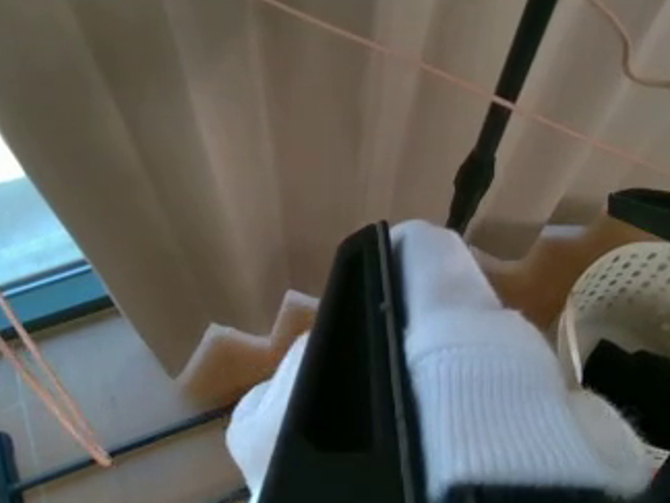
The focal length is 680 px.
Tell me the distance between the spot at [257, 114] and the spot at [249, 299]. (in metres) 0.459
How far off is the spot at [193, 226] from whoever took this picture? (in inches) 40.6
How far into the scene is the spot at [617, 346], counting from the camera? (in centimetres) 134.8
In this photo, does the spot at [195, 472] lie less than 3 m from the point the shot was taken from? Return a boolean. true
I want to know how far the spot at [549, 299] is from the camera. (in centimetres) 152.0
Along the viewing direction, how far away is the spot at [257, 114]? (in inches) 34.6
